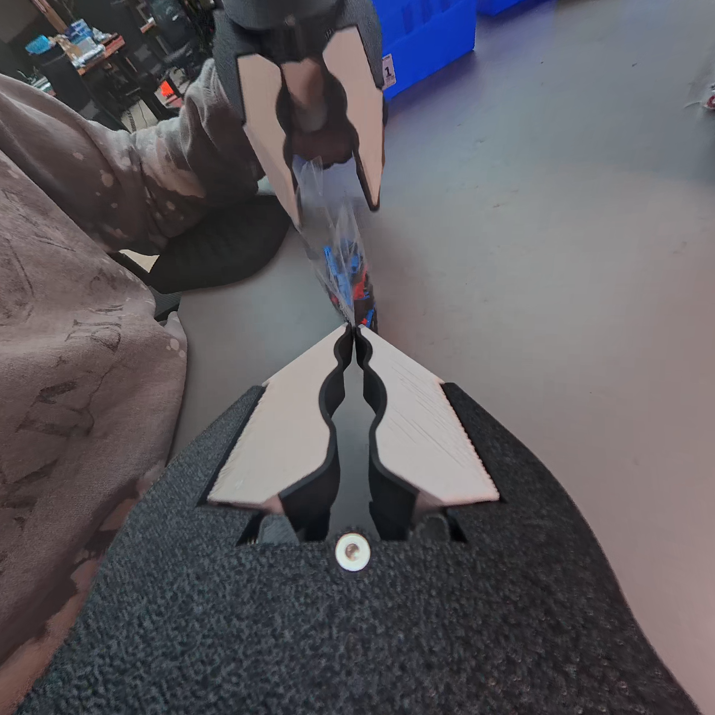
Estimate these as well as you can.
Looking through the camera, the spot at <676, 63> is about twenty-five centimetres away.
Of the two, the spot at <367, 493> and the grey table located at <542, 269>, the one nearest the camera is the spot at <367, 493>.
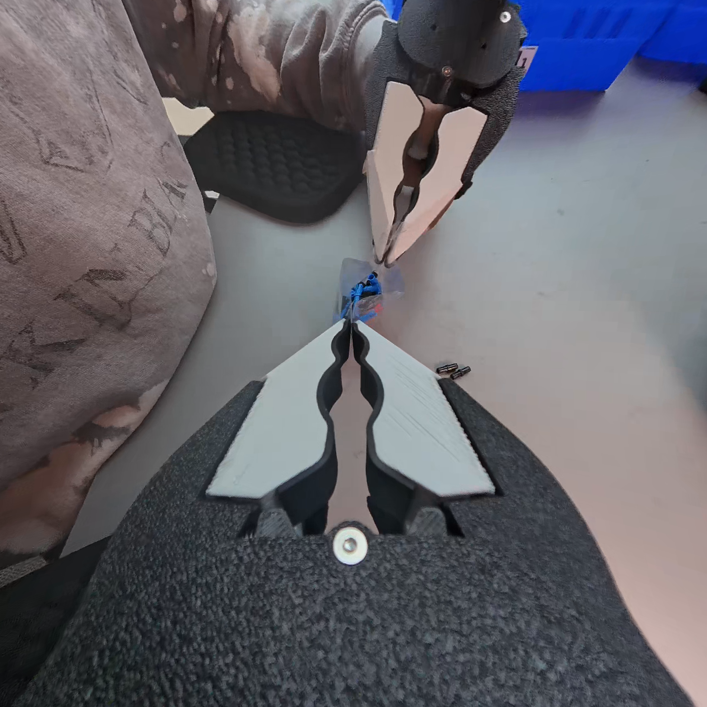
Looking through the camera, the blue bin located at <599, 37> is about thirty-two centimetres away.
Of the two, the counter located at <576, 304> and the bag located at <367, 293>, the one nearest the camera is the bag.
